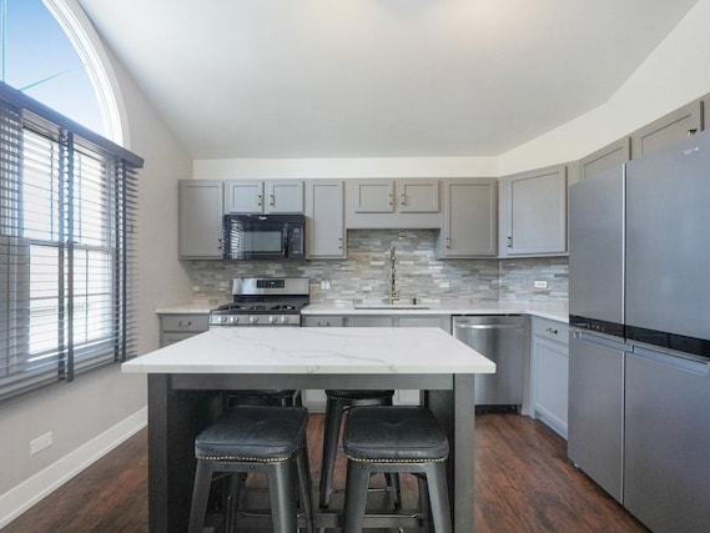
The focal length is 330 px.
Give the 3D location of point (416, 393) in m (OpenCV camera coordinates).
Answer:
(0.55, 1.13, 2.97)

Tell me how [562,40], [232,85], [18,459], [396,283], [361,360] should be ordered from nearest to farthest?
[361,360], [18,459], [562,40], [232,85], [396,283]

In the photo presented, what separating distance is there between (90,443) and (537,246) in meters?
3.70

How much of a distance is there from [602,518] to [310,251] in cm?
275

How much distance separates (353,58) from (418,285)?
7.16ft

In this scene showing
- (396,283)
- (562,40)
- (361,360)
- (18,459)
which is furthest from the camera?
(396,283)

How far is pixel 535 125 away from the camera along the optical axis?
304cm

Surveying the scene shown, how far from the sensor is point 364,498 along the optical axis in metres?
1.08

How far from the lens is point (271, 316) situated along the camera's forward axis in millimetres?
2913

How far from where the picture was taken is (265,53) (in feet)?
8.06

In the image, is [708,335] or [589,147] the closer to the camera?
[708,335]

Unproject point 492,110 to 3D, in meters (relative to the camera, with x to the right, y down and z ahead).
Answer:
(1.19, -1.35, 2.89)

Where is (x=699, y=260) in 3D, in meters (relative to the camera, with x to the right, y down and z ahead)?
(1.32, -0.02, 1.27)

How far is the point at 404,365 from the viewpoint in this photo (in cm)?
112

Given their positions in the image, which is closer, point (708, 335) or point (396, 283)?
point (708, 335)

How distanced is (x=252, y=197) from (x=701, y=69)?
11.1 feet

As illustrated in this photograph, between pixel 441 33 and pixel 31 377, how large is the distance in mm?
3220

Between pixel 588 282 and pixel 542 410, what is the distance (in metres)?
1.38

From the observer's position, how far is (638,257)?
61.0 inches

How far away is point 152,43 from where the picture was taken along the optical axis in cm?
242

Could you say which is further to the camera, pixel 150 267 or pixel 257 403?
pixel 150 267

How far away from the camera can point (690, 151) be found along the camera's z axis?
132 centimetres

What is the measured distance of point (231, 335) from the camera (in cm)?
163
